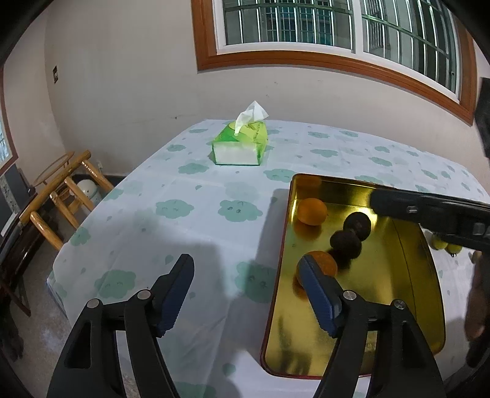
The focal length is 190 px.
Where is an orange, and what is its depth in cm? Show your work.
Position in the image: (312, 212)
Edge pixels: (307, 224), (316, 198)
Size in pixels = √((316 - 307)² + (224 - 198)²) = 28 px
Real size ≈ 3.5 cm
Depth = focal length · real size / size in pixels = 190 · 3.5 / 28 = 23.8 cm
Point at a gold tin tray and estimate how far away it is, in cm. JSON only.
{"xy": [393, 267], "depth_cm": 17.6}
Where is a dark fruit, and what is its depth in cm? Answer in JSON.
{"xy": [358, 221], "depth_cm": 20.6}
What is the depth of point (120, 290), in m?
0.18
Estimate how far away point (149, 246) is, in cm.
23.1
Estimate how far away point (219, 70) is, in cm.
70.6
